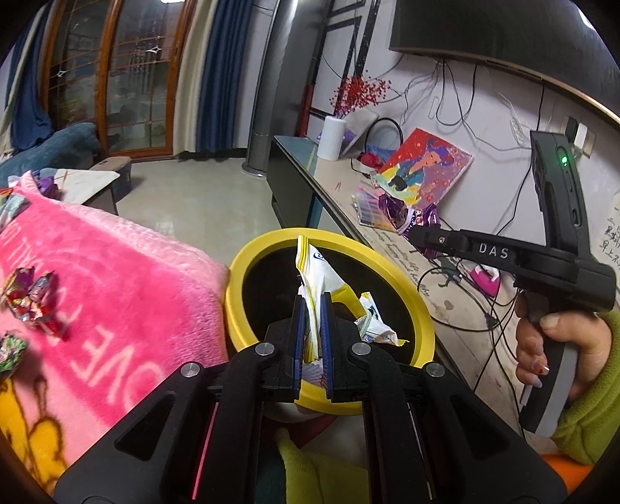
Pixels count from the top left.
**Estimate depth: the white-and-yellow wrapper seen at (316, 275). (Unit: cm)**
13.1 centimeters.

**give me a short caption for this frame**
Gripper dropping wrappers in a bin

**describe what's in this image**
A black gripper is over a yellow-rimmed bin with wrappers in it, between a pink blanket and a cluttered cabinet in a living room.

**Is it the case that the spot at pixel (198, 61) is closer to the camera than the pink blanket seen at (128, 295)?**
No.

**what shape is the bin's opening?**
round

